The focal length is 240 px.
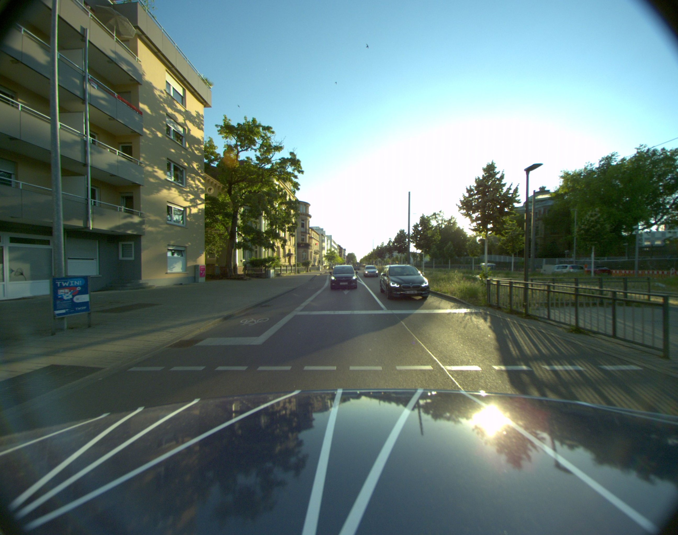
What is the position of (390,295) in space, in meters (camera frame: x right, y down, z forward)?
(2.29, 1.17, 10.87)

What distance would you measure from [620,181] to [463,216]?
172 ft

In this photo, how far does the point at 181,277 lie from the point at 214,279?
5.34m

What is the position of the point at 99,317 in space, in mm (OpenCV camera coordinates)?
(-7421, 1446, 7326)

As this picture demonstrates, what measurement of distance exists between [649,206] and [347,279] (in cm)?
7276

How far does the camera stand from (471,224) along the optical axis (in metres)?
11.3

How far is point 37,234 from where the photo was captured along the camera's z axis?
1019cm

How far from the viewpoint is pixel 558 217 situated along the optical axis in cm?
6403

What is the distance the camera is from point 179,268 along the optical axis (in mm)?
16359

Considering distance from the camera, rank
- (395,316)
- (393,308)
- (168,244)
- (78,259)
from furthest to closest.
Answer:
1. (168,244)
2. (78,259)
3. (393,308)
4. (395,316)

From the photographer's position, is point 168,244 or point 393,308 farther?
point 168,244

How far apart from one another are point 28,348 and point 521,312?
1246 cm

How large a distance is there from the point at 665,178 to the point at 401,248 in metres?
65.6

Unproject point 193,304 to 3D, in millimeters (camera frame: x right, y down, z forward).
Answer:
(-5898, 1404, 9577)

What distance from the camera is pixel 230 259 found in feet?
71.0

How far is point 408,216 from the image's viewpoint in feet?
89.6

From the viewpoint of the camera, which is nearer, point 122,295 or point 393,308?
point 393,308

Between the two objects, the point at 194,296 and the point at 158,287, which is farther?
the point at 158,287

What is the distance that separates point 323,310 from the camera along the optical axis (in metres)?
9.09

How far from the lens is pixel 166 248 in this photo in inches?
595

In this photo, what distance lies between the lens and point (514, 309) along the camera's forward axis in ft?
23.2

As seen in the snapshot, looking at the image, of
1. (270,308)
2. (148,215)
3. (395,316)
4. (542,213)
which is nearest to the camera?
(395,316)

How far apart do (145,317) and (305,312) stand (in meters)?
4.99
